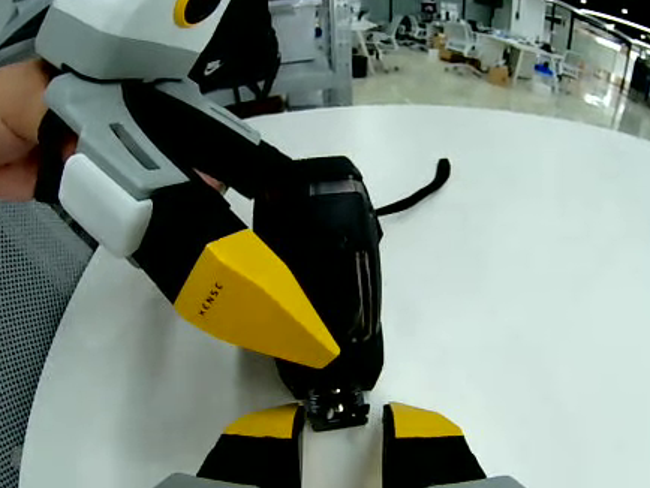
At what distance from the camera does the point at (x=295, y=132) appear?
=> 365 mm.
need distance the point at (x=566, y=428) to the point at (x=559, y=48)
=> 5807 mm.
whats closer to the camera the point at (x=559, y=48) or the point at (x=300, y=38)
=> The point at (x=300, y=38).
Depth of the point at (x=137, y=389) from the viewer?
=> 137 mm.
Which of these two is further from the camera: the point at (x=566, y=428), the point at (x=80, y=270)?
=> The point at (x=80, y=270).
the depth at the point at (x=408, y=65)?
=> 3580 mm.
